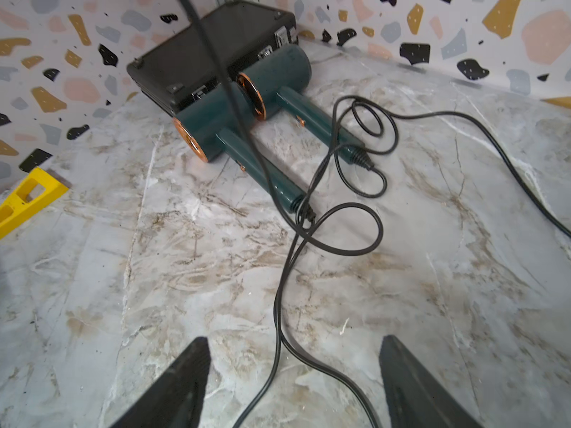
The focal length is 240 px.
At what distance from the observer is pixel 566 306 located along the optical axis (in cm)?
21.3

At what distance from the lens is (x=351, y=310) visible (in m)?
0.25

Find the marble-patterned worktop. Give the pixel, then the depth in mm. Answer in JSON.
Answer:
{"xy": [124, 296], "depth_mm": 313}

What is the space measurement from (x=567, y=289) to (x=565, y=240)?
0.169ft

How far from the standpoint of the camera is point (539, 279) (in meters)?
0.23

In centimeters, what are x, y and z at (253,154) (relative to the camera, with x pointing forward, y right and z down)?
(33.4, -4.4, -7.7)

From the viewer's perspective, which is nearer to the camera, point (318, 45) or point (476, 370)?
point (476, 370)

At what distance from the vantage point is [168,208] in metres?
0.37

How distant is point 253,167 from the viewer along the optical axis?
0.33 meters

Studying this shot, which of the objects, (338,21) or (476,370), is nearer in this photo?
(476,370)

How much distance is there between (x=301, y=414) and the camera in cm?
21.8

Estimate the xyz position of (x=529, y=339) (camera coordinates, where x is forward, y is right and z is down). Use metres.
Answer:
(0.208, 0.220, 0.105)

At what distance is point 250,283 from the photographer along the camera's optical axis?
28.7cm

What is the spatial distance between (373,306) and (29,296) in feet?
1.48

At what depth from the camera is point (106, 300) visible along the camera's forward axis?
316 mm

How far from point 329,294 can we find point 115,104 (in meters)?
0.67

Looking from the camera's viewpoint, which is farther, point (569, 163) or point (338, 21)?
point (338, 21)

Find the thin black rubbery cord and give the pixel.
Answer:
[278, 297]

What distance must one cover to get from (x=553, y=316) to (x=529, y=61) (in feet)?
1.11
